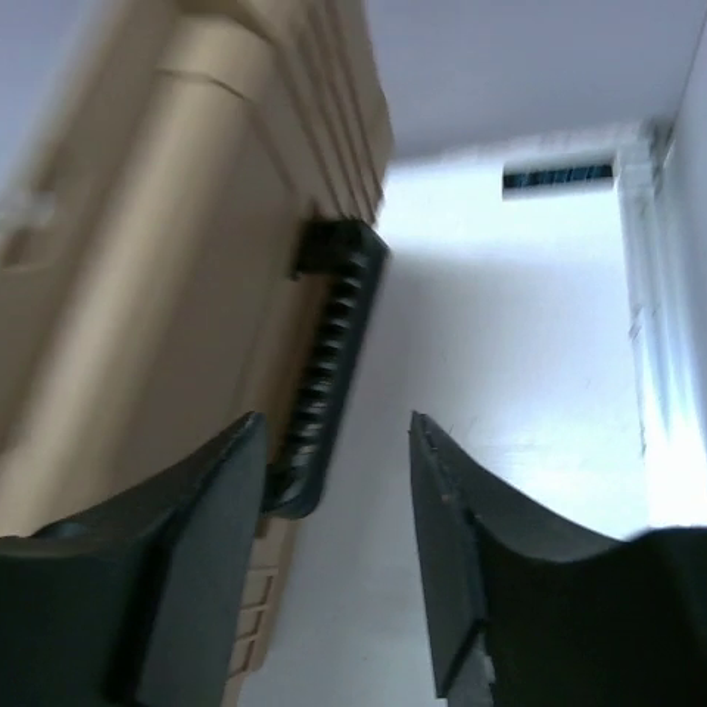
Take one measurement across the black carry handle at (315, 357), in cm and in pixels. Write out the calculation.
Actual size ~ 14.1 cm
Endpoints: (274, 514), (352, 219)
Size in pixels = sqrt((352 - 274)**2 + (514 - 219)**2) = 305 px
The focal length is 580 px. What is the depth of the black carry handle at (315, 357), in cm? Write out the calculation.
Distance = focal length * actual size / size in pixels = 580 * 14.1 / 305 = 26.8 cm
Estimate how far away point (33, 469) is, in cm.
18.1
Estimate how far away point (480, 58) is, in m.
0.535
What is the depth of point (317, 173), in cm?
28.6
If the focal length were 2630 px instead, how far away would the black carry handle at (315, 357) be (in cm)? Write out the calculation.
Distance = focal length * actual size / size in pixels = 2630 * 14.1 / 305 = 121.6 cm
